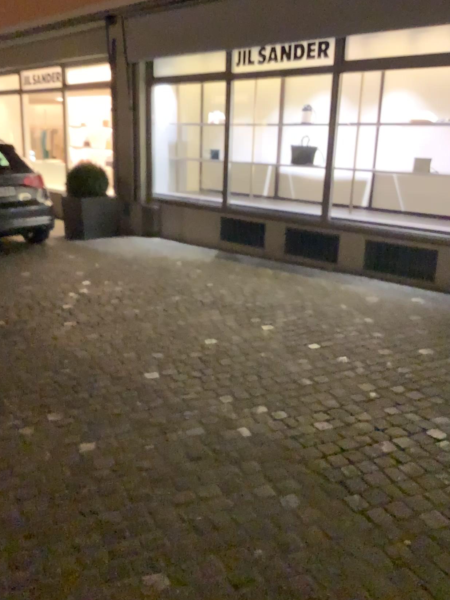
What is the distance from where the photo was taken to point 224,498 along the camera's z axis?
234 centimetres

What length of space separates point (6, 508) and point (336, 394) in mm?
1803

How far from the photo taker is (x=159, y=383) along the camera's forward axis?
11.3 ft

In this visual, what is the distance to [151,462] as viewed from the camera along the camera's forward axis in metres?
2.60

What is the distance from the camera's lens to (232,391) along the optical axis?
3.32 m

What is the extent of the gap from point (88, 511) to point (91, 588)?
403mm

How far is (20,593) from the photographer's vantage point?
6.02 ft

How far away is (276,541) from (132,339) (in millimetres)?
2291

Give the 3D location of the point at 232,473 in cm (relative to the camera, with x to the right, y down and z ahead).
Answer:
(3, 74, 251)

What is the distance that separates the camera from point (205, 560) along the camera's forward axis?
198cm

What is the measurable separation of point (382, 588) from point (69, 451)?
58.1 inches

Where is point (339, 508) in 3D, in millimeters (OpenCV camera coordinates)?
(442, 810, 2269)

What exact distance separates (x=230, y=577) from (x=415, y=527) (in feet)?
2.40

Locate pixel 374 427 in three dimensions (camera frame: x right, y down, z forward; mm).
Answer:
(742, 632, 2905)

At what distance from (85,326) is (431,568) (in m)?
3.09

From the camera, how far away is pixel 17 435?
9.31 ft

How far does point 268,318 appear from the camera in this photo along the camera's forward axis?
4563 mm

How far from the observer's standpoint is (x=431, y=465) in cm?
256
